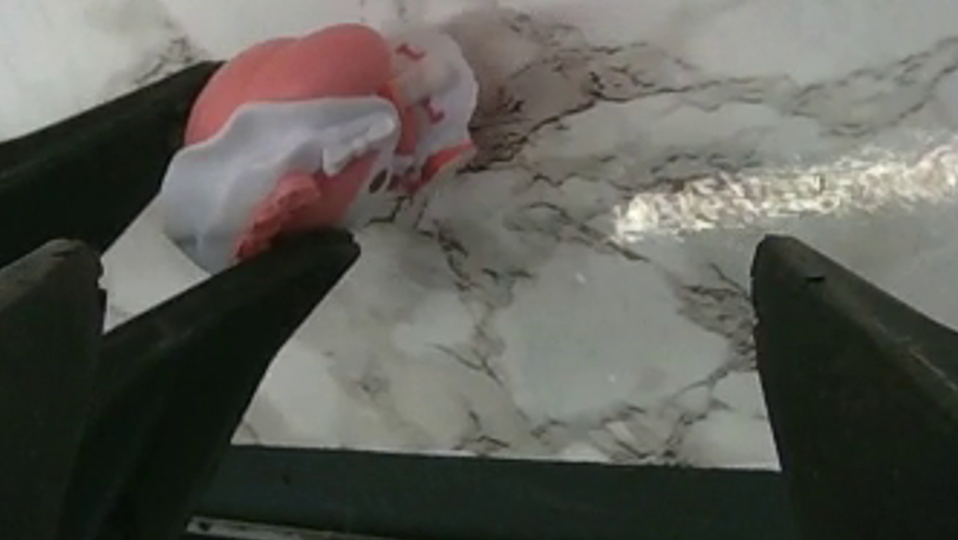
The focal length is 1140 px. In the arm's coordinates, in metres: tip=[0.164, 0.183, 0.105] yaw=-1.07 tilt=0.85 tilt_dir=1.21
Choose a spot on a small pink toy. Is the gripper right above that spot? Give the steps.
Small pink toy: pixel (318, 128)
Where the gripper would land: (717, 120)
Offset right in the picture ~ -0.042 m
Offset up in the picture ~ 0.007 m
Picture right, in the arm's axes = (cos(yaw), sin(yaw)) = (cos(-1.07), sin(-1.07)) = (0.480, -0.877)
Picture up, in the arm's axes = (-sin(yaw), cos(yaw)) = (0.877, 0.480)
Move = offset right * picture right + offset up * picture up = -0.042 * (0.480, -0.877) + 0.007 * (0.877, 0.480) = (-0.014, 0.040) m
Target = tip + move = (0.164, 0.183) + (-0.014, 0.040) = (0.150, 0.223) m
Length of the move = sqrt((-0.014)**2 + 0.040**2) = 0.042 m
Lined up (within 0.02 m)? 0.042 >= 0.02, so no
